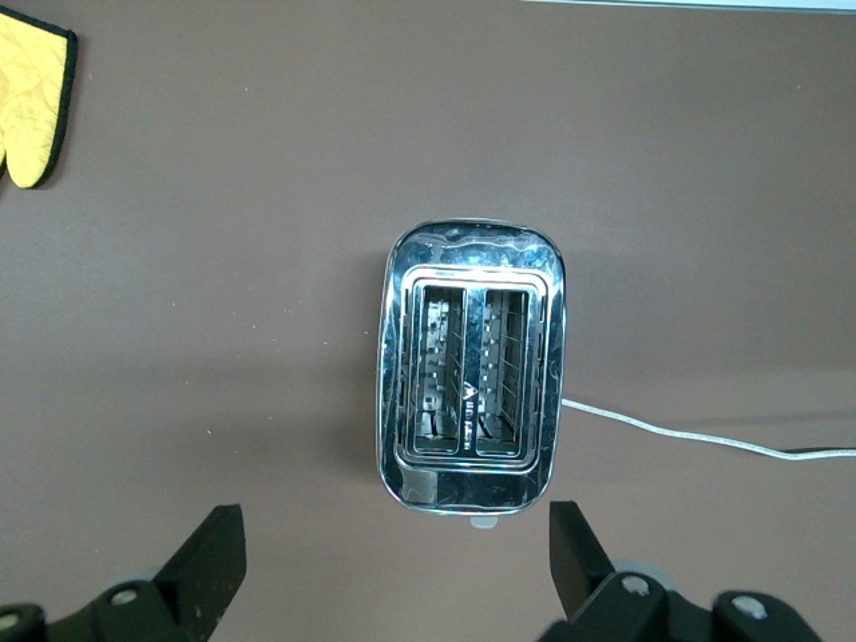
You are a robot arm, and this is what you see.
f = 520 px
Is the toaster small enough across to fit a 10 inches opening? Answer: yep
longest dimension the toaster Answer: 9.6 inches
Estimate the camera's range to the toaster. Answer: 17.2 inches
